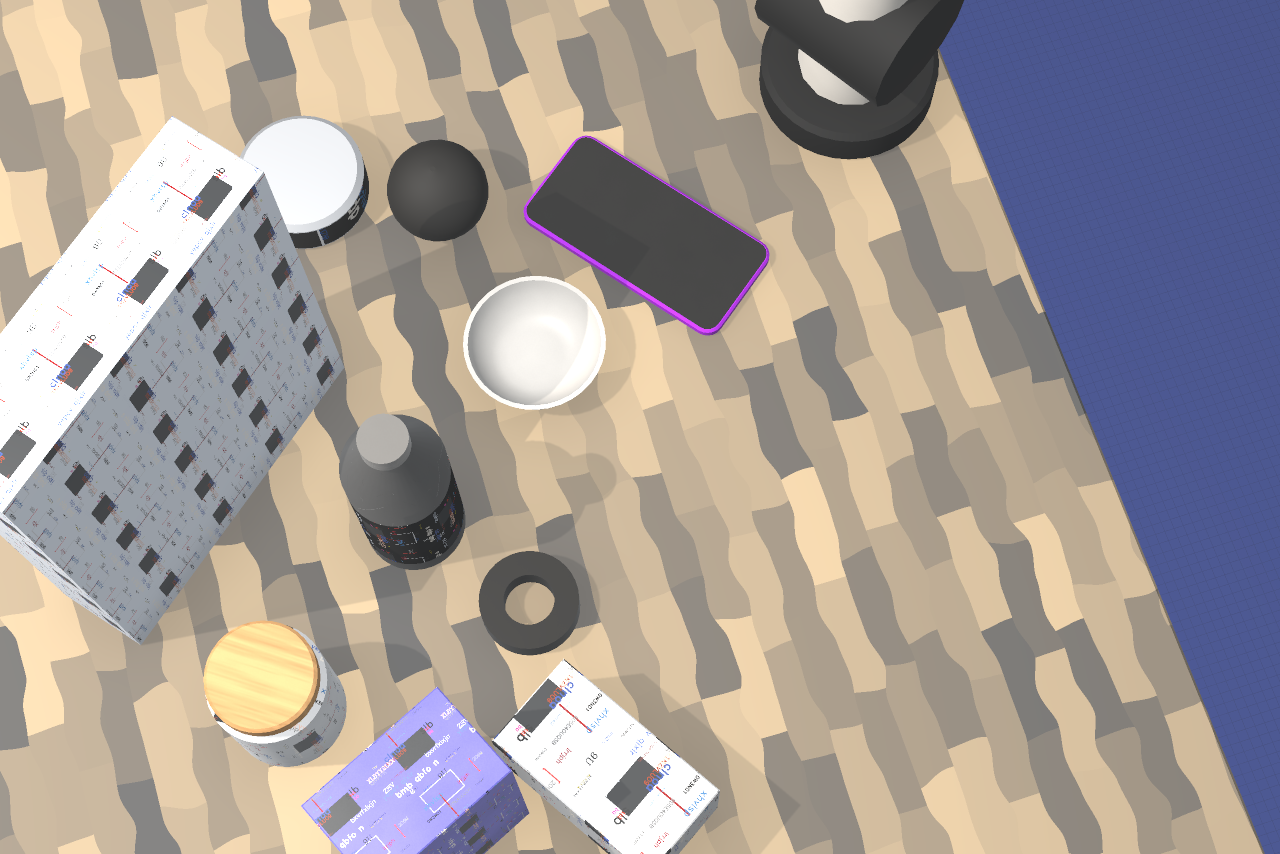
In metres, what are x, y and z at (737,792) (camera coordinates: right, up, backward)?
(0.060, -0.225, -1.337)

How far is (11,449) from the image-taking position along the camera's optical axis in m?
1.092

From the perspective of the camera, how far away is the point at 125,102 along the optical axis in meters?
1.490

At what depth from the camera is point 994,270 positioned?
1.444 meters

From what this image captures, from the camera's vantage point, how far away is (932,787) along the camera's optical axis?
1.336 metres

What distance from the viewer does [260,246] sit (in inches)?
46.86

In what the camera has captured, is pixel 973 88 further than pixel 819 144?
Yes

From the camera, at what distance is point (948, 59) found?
2289mm

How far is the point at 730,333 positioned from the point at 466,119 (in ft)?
0.779

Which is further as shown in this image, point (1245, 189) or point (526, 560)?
point (1245, 189)

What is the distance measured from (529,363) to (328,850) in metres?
0.336

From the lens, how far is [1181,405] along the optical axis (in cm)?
216.5

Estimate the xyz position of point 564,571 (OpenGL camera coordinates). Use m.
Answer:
(-0.047, -0.091, -1.362)

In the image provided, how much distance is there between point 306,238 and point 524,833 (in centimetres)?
41.5

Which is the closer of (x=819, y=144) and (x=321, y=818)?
(x=321, y=818)

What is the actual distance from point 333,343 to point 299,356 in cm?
4.6

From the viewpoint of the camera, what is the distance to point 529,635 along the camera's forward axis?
4.428 feet
